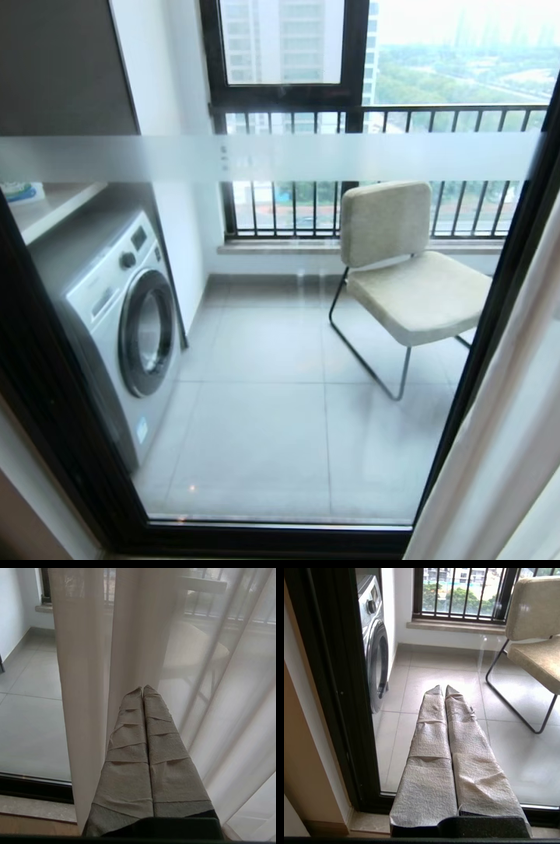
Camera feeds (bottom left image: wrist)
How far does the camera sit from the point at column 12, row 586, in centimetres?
173.2
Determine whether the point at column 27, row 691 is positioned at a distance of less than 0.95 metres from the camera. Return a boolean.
false
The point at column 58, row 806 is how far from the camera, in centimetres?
110.2
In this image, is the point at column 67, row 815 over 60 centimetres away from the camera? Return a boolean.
true
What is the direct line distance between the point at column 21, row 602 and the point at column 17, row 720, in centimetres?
102.8
